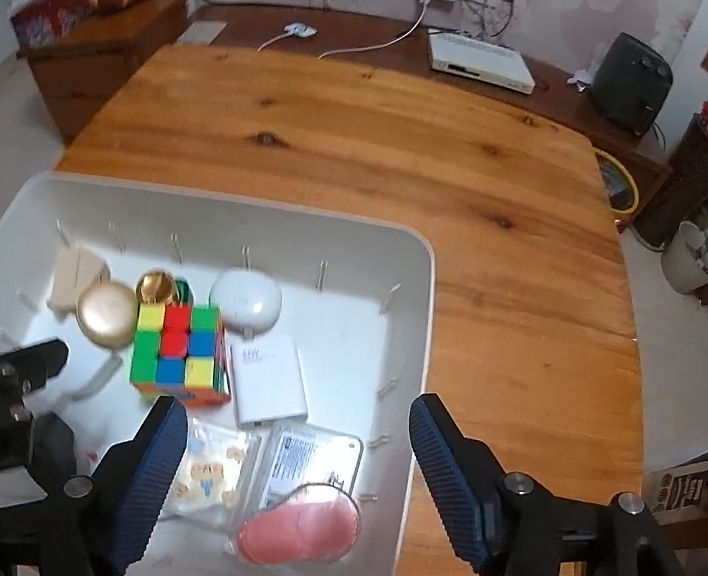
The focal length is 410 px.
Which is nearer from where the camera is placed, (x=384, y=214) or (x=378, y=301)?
(x=378, y=301)

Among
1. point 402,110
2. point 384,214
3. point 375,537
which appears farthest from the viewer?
point 402,110

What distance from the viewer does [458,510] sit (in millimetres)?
79

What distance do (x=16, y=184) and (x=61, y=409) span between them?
1.443m

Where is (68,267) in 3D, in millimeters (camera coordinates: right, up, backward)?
(-226, 17, -272)

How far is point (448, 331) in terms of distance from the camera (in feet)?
1.056

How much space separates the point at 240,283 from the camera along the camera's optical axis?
289mm

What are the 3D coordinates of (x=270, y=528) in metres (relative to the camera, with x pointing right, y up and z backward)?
(-0.040, -0.126, -0.188)

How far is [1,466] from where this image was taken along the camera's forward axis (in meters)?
0.073

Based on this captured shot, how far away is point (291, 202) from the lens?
365 millimetres

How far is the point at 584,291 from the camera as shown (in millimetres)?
365

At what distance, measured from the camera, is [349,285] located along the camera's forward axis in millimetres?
311

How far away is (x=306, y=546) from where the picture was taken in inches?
7.28

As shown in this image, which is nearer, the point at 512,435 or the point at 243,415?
the point at 243,415

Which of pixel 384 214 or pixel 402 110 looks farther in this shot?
pixel 402 110

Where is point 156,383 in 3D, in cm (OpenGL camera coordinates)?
(-11.4, -5.6, -21.7)

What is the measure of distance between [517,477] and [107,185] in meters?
0.292

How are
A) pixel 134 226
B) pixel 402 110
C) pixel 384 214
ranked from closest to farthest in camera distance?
pixel 134 226, pixel 384 214, pixel 402 110

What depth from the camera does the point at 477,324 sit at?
0.328m

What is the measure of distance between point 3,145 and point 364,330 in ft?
6.133

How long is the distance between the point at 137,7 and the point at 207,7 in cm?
30.4

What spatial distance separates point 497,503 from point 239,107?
18.26 inches

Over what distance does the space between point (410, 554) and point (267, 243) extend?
238mm
